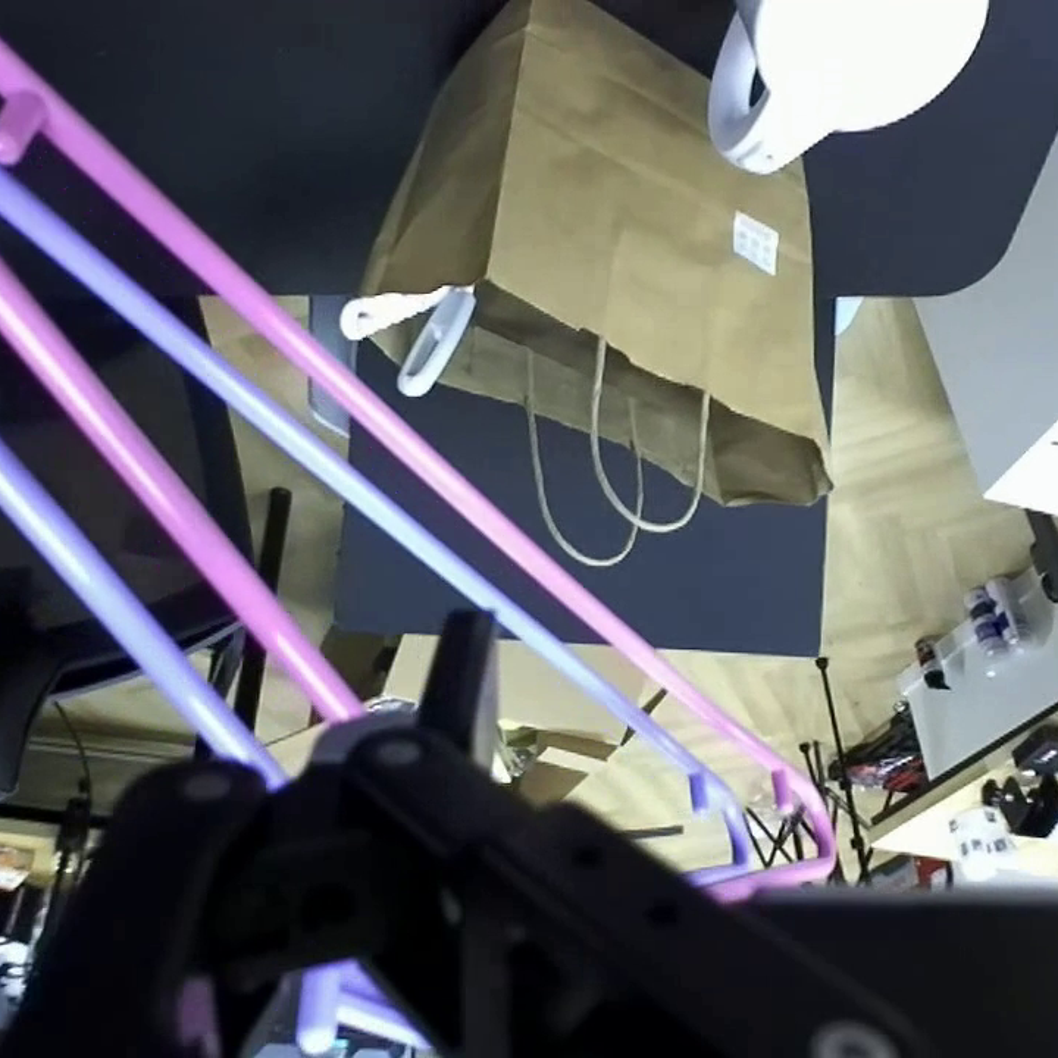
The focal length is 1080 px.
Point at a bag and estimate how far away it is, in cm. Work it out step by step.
Location: (600, 259)
Endpoints: (418, 147), (819, 398)
Apparent size = √((819 - 418)² + (398 - 147)²) = 473 px
Physical size ≈ 29.0 cm
Depth = focal length × physical size / apparent size = 1080 × 29.0 / 473 = 66.2 cm
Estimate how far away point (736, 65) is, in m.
0.687
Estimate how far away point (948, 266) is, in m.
0.915
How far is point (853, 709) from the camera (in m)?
3.080
